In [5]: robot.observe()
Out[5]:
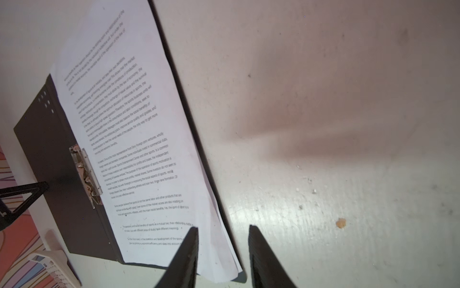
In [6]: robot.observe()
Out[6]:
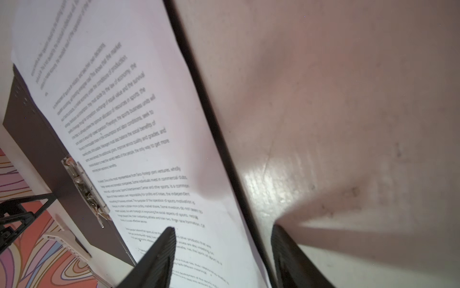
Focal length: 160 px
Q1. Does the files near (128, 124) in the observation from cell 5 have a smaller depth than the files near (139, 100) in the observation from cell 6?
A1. no

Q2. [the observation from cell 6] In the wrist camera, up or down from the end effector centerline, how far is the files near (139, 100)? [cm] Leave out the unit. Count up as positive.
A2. +6.5

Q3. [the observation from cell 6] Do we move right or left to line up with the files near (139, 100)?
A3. left

